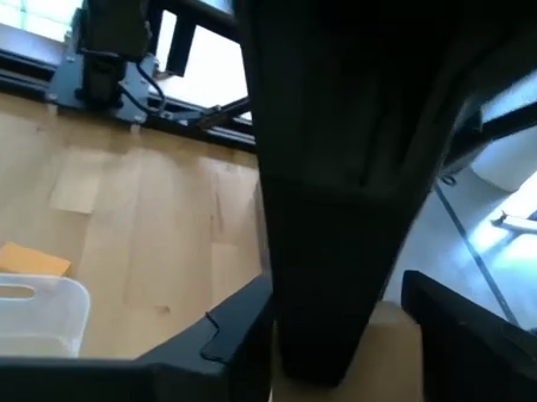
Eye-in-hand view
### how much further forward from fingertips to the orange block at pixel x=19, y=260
241 mm

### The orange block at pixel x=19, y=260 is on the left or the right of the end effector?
left

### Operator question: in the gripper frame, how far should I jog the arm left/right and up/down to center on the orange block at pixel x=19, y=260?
292 mm to the left and 110 mm down

